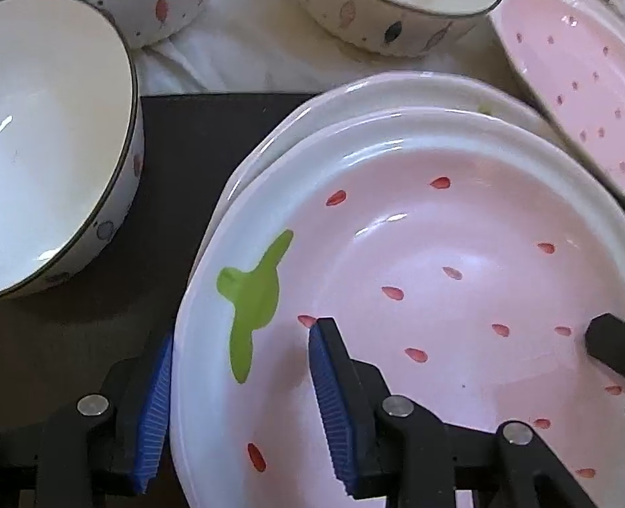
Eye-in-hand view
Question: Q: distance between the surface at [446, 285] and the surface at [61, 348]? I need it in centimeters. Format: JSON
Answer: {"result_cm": 15.2}

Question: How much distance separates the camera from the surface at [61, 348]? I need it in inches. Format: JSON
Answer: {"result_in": 5.6}

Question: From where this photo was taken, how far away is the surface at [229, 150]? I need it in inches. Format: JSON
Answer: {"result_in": 6.5}

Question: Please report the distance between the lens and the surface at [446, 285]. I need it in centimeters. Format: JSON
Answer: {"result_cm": 14.7}

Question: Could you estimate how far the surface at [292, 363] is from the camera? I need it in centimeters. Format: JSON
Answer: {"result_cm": 12.5}

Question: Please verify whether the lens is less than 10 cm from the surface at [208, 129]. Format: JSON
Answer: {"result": false}

